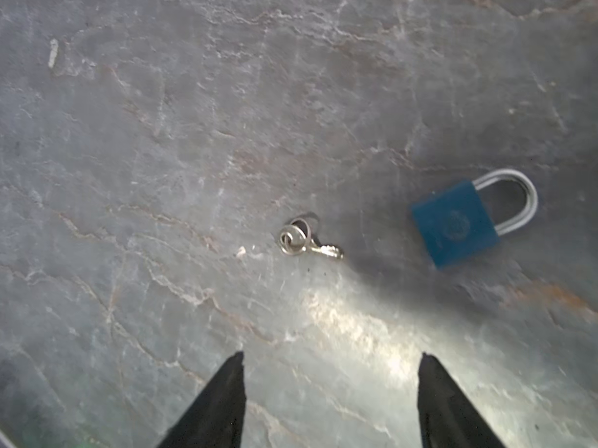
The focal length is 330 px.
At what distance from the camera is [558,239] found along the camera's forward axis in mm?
112

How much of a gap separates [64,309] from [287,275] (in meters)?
0.152

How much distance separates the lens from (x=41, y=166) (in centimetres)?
21.4

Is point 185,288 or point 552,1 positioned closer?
point 552,1

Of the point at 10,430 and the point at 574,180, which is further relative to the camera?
the point at 10,430

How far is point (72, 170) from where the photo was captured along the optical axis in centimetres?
20.5

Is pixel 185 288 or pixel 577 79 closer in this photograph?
pixel 577 79

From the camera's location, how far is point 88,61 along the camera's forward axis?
0.623 feet

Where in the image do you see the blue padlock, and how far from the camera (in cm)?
[455,221], 11.5 cm

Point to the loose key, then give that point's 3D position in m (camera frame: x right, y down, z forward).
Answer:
(311, 242), at (0.007, 0.007, 0.150)

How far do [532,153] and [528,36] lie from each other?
4.0 cm

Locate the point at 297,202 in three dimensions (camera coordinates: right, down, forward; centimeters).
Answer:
(0.0, -1.0, 15.1)

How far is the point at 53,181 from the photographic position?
212mm

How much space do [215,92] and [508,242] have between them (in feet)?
0.470

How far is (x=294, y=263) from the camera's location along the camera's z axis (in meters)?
0.155

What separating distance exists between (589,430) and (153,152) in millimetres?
219

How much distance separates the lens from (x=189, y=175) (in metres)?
0.172

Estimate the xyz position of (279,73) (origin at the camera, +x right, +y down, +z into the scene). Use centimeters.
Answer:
(-0.8, -6.5, 14.6)

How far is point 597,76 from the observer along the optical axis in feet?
0.327
